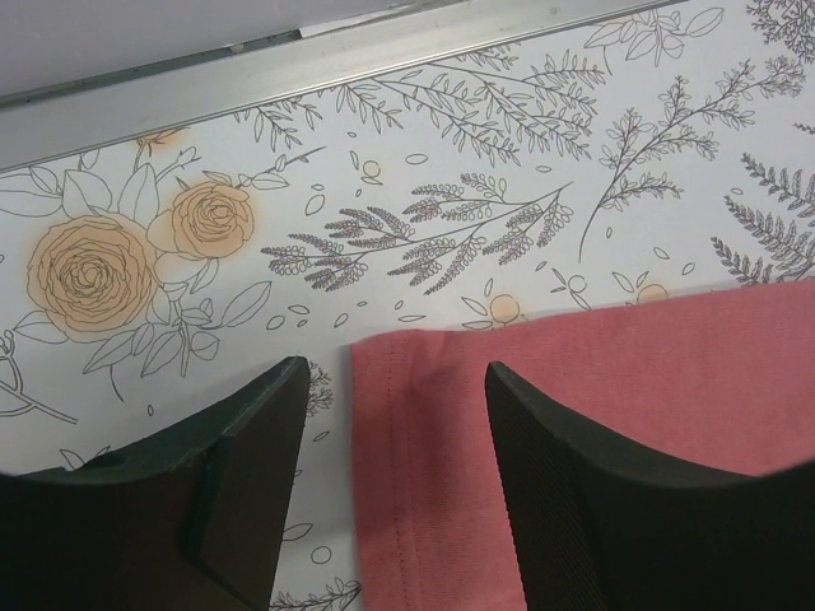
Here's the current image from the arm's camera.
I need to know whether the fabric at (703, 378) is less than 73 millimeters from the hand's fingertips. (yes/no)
No.
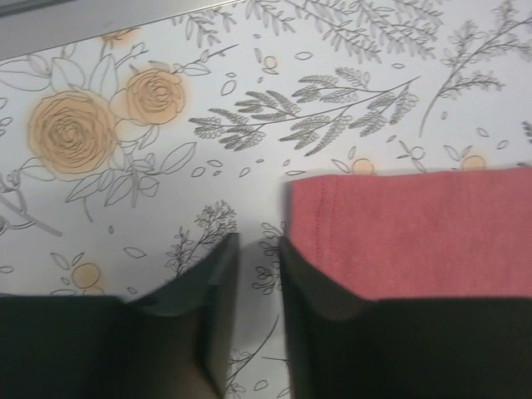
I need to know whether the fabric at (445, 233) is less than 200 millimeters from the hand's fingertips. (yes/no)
Yes.
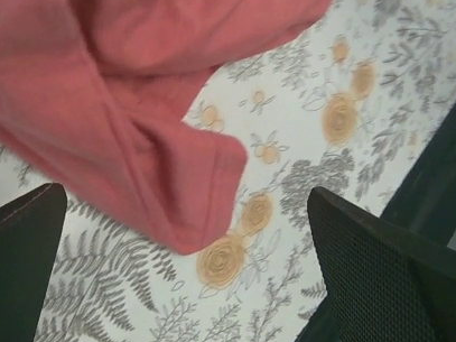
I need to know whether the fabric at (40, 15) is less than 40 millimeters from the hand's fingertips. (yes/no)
No.
